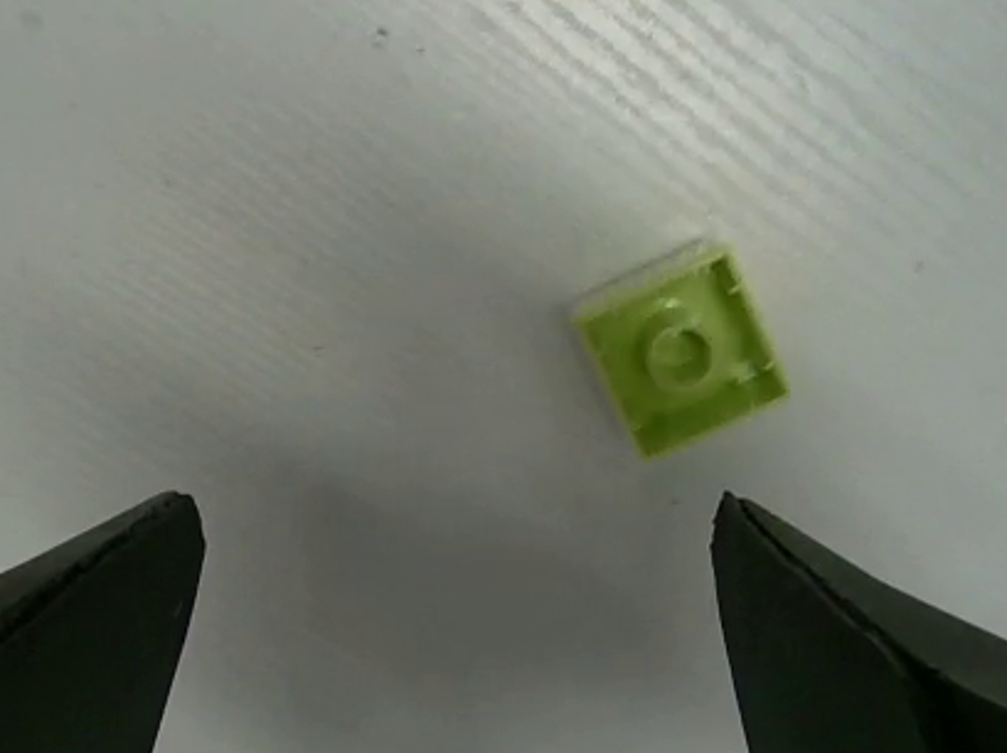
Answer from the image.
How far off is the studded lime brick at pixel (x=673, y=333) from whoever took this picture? approx. 0.180 meters
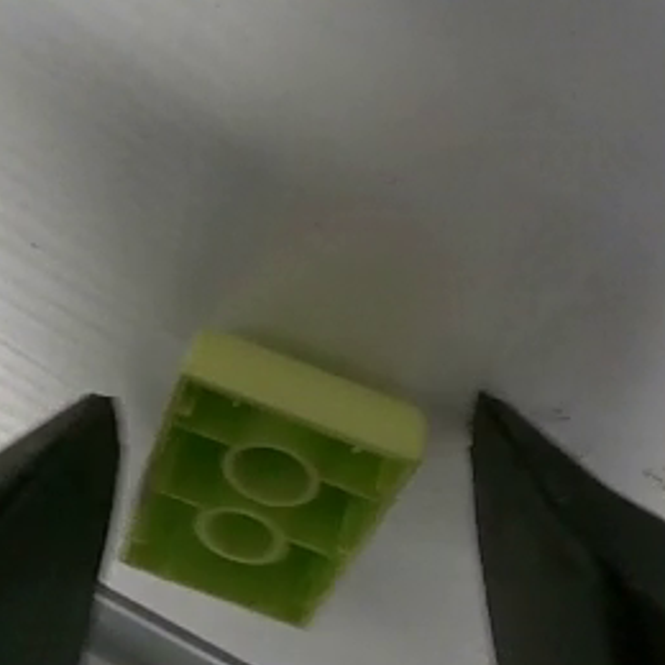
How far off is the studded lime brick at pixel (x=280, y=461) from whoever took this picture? approx. 0.138 meters
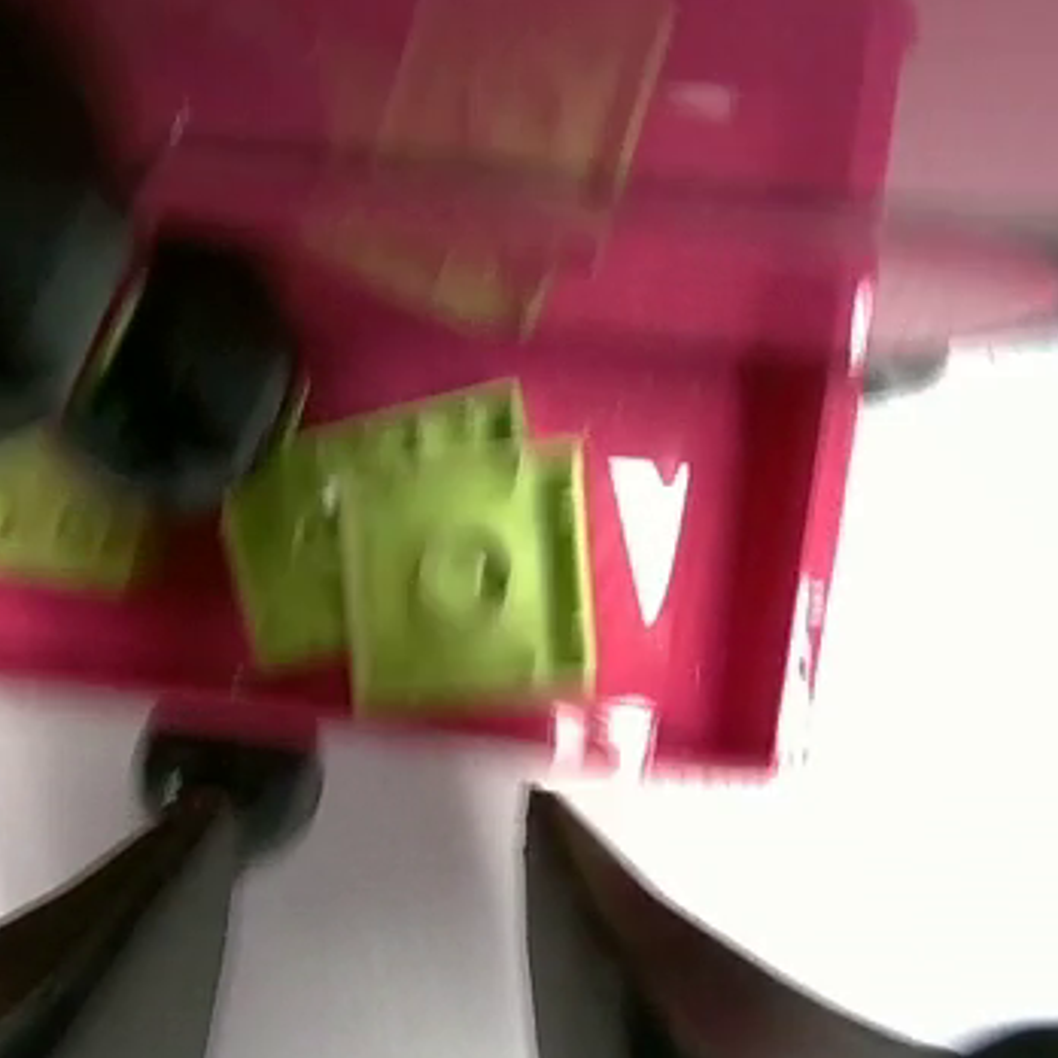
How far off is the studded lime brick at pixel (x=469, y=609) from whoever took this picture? approx. 0.160 meters
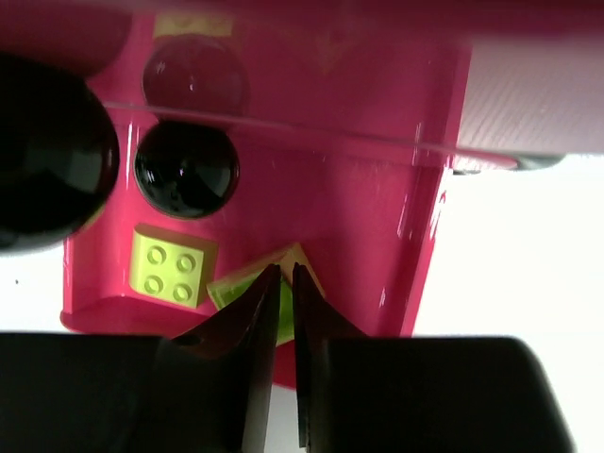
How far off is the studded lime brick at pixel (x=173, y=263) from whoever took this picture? approx. 0.185 meters
